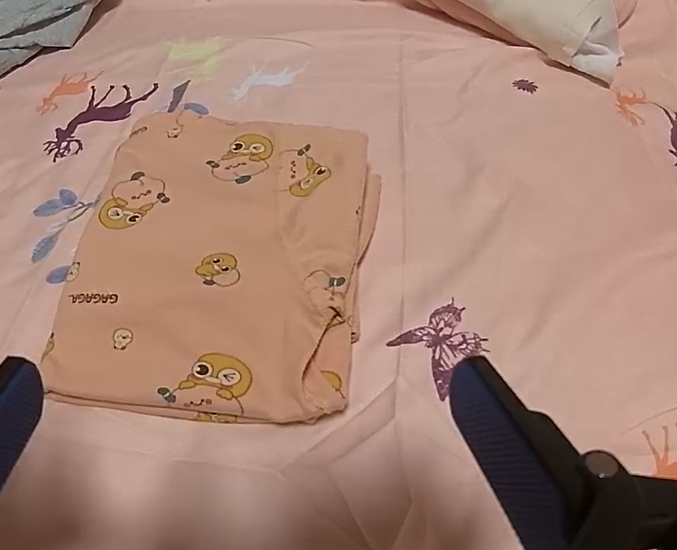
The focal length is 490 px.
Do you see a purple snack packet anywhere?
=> no
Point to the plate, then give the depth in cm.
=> no plate visible
Report the depth value at the peach garment seen at <226, 267>. Answer in cm.
=> 27.2 cm
Given the surface at <636, 191> and the surface at <0, 533>, return the one farther from the camera.
=> the surface at <636, 191>
